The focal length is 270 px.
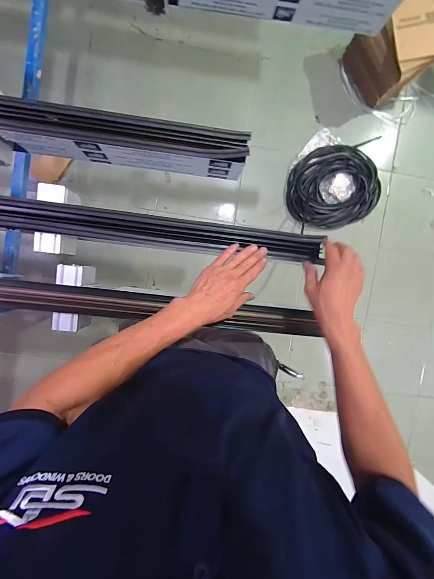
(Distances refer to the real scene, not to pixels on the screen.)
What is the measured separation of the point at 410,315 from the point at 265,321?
1334 mm

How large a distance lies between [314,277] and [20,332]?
1480 millimetres

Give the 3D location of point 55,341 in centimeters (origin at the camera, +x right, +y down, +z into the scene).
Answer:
(-87.3, 28.2, 147.0)

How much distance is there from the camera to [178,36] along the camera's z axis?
133.9cm

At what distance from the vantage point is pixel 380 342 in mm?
1567

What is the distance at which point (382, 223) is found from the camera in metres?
1.465

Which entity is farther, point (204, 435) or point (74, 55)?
point (74, 55)

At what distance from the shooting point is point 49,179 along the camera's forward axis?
4.229 ft

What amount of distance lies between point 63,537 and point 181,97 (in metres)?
1.822

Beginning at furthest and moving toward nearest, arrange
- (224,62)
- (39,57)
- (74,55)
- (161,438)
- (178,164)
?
(224,62) → (74,55) → (39,57) → (178,164) → (161,438)

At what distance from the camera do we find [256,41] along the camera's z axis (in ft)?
4.432

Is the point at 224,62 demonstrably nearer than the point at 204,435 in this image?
No

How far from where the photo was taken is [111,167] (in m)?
1.328

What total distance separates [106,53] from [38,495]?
1.756m

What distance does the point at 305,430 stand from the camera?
1.266 meters

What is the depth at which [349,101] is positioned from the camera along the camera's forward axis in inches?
55.38

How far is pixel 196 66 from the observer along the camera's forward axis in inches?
56.45

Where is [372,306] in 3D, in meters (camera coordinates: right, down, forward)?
(0.864, 0.096, 1.509)

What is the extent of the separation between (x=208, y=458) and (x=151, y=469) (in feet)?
0.154

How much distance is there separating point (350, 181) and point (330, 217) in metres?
0.204

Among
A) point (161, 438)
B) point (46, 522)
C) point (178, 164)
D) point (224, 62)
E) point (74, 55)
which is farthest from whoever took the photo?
point (224, 62)

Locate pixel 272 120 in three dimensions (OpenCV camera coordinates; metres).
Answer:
(0.310, -0.950, 1.529)

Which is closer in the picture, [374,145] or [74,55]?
[74,55]
